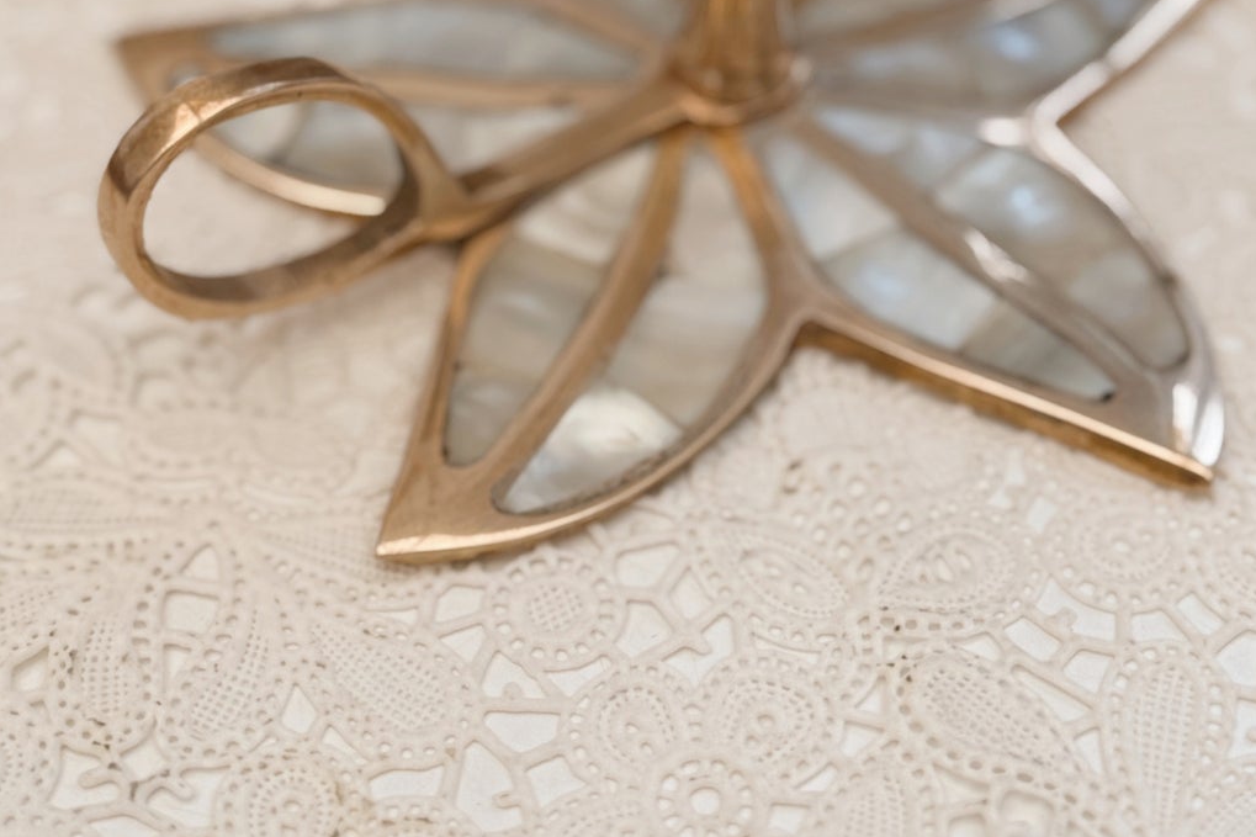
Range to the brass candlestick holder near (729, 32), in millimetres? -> 331 mm
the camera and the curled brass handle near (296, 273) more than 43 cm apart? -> Nope
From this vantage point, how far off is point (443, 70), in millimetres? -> 341 mm
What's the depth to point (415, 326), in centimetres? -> 32.8 cm
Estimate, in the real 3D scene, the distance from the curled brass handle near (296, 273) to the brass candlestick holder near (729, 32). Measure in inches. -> 1.8 in
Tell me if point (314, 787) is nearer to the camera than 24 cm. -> Nope
